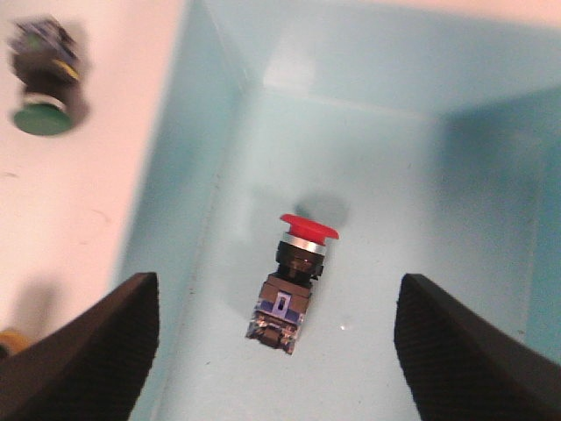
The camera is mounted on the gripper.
Depth of the surface at (203, 212) from the viewer?
(A) 57.6 centimetres
(B) 15.7 centimetres
(C) 30.1 centimetres
(C)
Does the camera see the surface at (515, 296) from a shorter distance than the surface at (121, 163)?
(A) Yes
(B) No
(A)
Which object, the surface at (144, 217) or the surface at (237, 74), has more distance to the camera?
(A) the surface at (144, 217)
(B) the surface at (237, 74)
(B)
How far does the surface at (121, 163) sit from the surface at (279, 299)?
(A) 28.8 centimetres
(B) 16.4 centimetres
(B)
Estimate depth: the surface at (334, 353).
(A) 55.4 centimetres
(B) 28.1 centimetres
(C) 14.3 centimetres
(B)
Find the distance between the surface at (279, 299) and the camera.
(A) 35.5 centimetres
(B) 24.9 centimetres
(B)
Could you tell me how far apart the surface at (515, 296) and the surface at (203, 212) really are?
(A) 11.3 centimetres
(B) 40.0 centimetres
(C) 21.2 centimetres
(D) 75.3 centimetres
(C)
